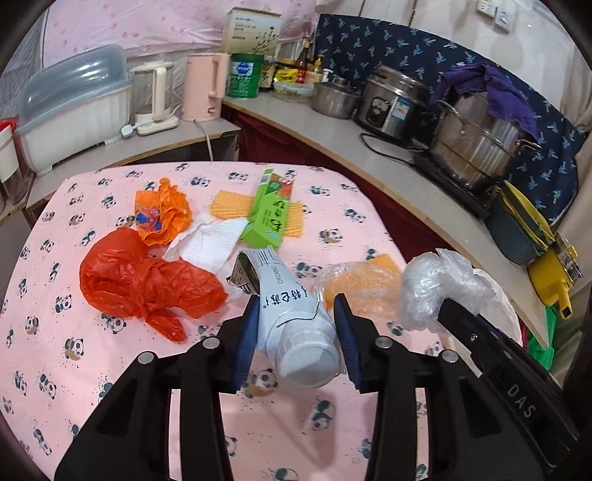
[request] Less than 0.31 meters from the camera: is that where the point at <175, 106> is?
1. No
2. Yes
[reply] 1
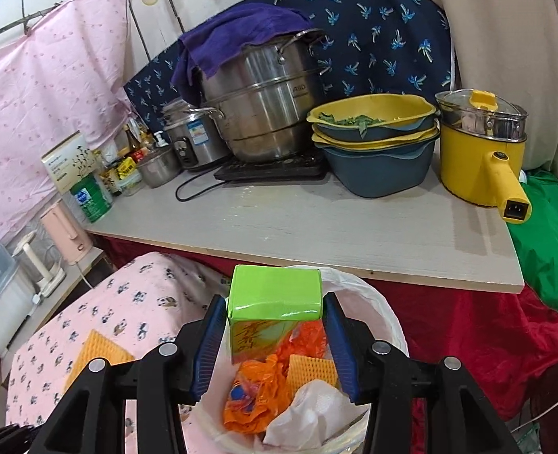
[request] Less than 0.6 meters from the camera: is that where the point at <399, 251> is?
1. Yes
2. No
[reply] 1
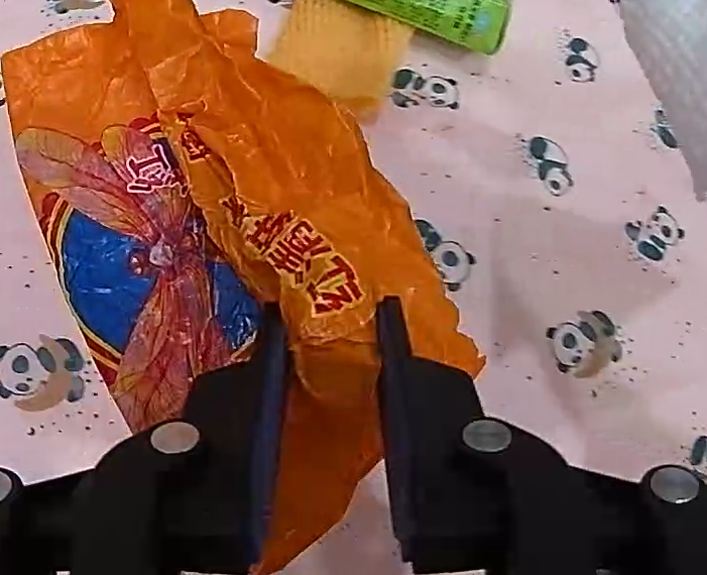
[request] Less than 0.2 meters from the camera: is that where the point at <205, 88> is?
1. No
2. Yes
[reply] 2
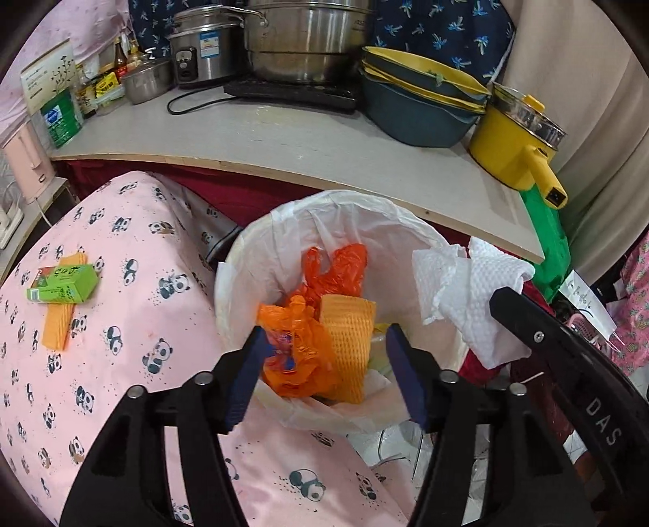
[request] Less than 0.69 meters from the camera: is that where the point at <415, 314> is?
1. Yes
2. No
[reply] 1
